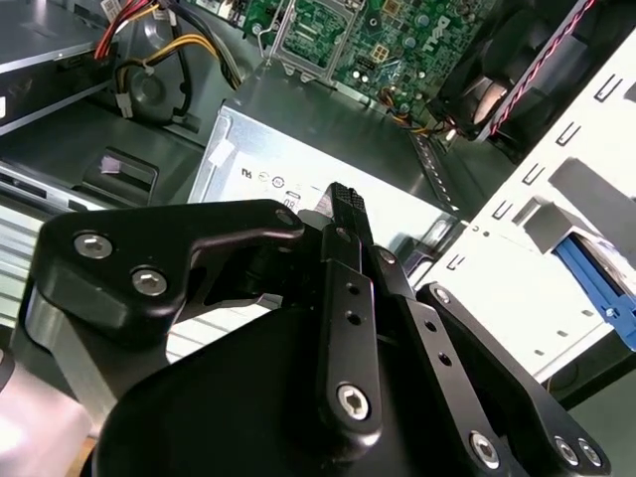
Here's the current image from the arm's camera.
Guess how far the surface at (413, 296) is from the lens. Give it in cm.
Roughly 11.3 cm
Guess how far the disk seen at (594, 283) is from the lens. Give it in cm.
Roughly 31.5 cm
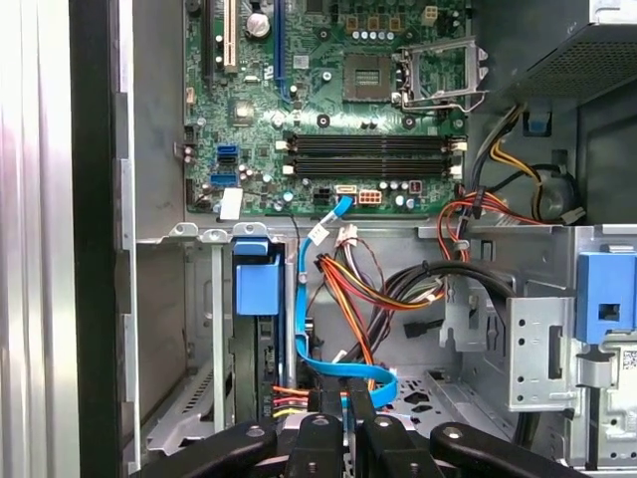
Guess how far the surface at (76, 178) is from the lens. Give it in cm.
Roughly 18.6 cm
Guess how far the surface at (193, 122) is from the lens. Give it in cm.
Roughly 34.0 cm
